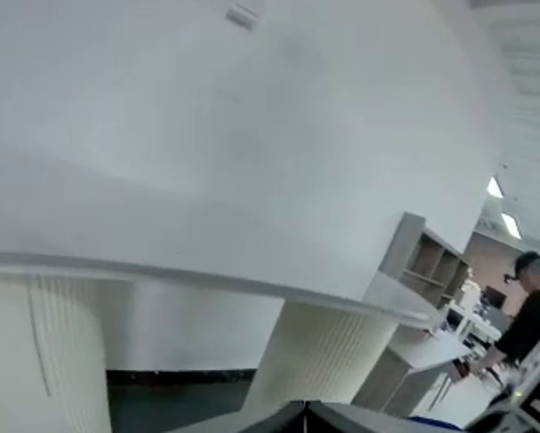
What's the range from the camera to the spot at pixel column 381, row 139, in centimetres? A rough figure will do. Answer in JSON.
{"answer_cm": 97}
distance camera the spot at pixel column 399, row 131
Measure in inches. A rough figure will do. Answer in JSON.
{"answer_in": 39}
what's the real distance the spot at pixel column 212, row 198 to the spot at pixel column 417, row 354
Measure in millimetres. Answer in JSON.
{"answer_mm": 1167}
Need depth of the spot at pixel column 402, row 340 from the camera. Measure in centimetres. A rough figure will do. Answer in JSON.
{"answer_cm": 105}
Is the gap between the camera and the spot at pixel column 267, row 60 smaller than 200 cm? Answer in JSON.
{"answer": true}
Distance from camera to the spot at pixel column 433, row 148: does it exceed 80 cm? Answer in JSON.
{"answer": true}
